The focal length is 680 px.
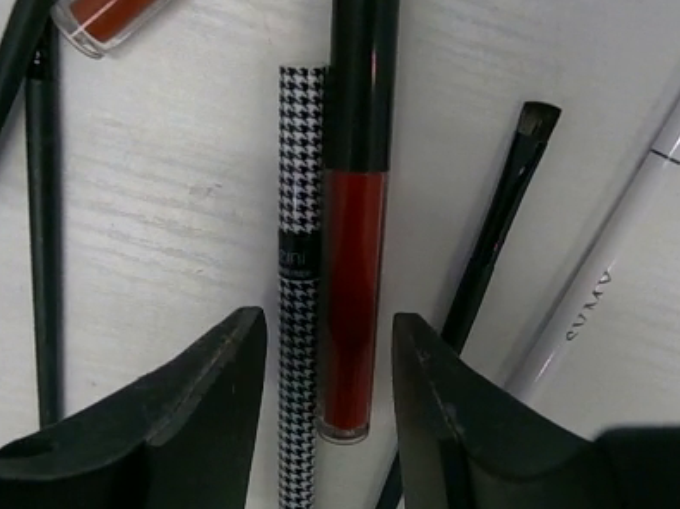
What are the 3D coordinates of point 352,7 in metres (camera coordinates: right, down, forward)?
(0.002, -0.046, 0.124)

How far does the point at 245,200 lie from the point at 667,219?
0.309 feet

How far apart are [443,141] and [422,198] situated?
1.3cm

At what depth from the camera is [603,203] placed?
147 millimetres

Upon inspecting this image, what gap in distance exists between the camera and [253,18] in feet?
0.448

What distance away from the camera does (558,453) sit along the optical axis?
2.78 inches

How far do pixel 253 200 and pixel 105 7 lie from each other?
0.048 metres

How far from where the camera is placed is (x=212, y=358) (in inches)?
4.41

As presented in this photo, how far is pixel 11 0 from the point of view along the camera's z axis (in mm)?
136

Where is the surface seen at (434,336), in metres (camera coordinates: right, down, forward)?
(0.018, 0.015, 0.124)

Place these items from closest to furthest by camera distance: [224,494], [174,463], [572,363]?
[174,463] < [224,494] < [572,363]

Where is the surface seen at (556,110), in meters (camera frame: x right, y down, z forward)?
(0.045, -0.030, 0.139)

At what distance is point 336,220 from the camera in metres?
0.139

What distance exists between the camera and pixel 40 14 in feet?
0.429

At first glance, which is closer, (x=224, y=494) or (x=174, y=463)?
(x=174, y=463)

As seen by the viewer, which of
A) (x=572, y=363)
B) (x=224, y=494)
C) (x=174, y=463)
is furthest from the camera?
(x=572, y=363)

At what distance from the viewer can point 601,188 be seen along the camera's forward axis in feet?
0.480

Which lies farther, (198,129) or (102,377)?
(102,377)

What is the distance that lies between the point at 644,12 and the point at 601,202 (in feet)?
0.131

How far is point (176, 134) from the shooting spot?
0.476 ft

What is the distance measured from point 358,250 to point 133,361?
0.213ft

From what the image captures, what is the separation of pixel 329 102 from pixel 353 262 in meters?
0.033
